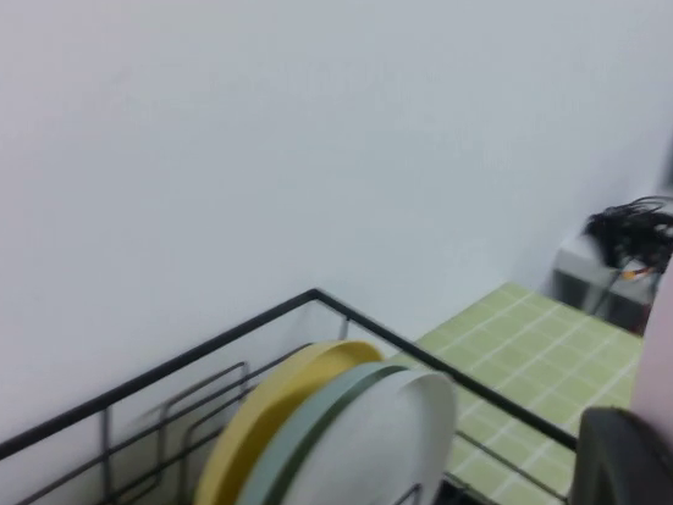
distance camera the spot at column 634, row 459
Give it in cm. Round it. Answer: 9 centimeters
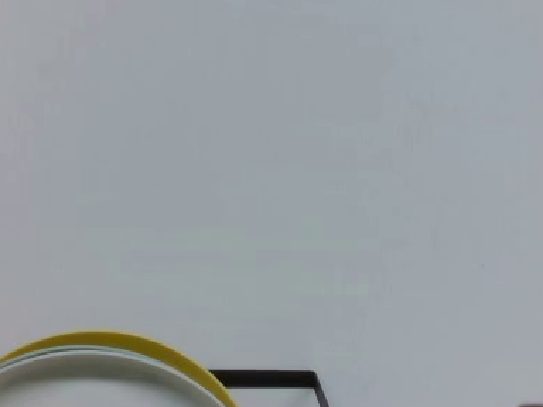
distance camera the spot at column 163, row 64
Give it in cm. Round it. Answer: 51 centimeters
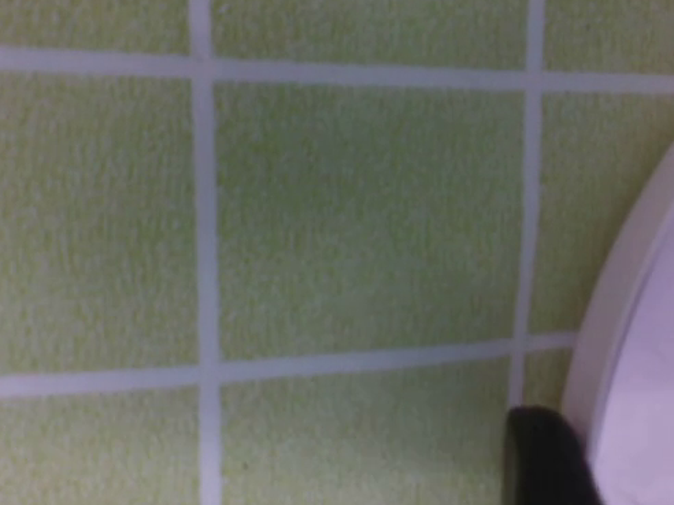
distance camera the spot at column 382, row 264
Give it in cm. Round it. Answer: 12 centimeters
